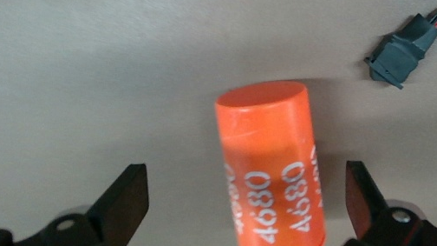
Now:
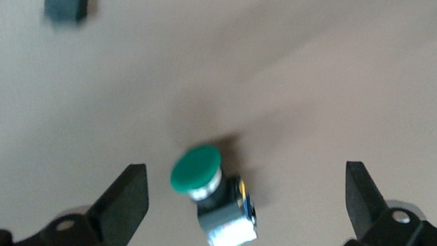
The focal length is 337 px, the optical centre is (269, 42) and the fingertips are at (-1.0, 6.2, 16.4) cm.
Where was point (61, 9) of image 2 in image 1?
[395, 61]
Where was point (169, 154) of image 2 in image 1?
out of view
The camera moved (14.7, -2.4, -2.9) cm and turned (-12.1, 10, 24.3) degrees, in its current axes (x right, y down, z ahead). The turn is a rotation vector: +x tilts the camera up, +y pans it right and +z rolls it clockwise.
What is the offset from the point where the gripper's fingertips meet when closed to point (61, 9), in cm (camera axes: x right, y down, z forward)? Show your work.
In image 1: (395, 61)
Lens distortion: small
Without the rotation = (395, 61) rotated by (12.1, -10, -24.3) degrees = (317, -48)
Shift in x = 317 − 61 = 256 px
Pixels from centre = 317 − 269 = 48 px
Depth = (focal length × move right − pixels from centre × move ahead) ÷ shift = (337 × 14.7 − 48 × (-2.9)) ÷ 256 = (4953.9 − (-139.2)) ÷ 256 = 5093.1 ÷ 256 = 19.9 cm
Right of the camera = (x − centre x) × depth ÷ focal length = (61 − 269) × 19.9 ÷ 337 = -12.3 cm
Down from the camera = (y − centre y) × depth ÷ focal length = (9 − 42) × 19.9 ÷ 337 = -1.9 cm
Offset = (right, down, depth) − fingertips = (-12.3, -1.9, 19.9) − (-1.0, 6.2, 16.4) = (-11.3, -8.1, 3.5) cm
Between the fingers? no
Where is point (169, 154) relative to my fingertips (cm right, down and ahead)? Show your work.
In image 1: out of view, so can't triangulate
Depth ≈ 25.2 cm
Right of the camera = (x − centre x) × depth ÷ focal length = (169 − 269) × 25.2 ÷ 337 = -7.5 cm
Down from the camera = (y − centre y) × depth ÷ focal length = (154 − 42) × 25.2 ÷ 337 = 8.4 cm
Offset = (right, down, depth) − fingertips = (-7.5, 8.4, 25.2) − (-1.0, 6.2, 16.4) = (-6.5, 2.2, 8.8) cm
Between the fingers? no
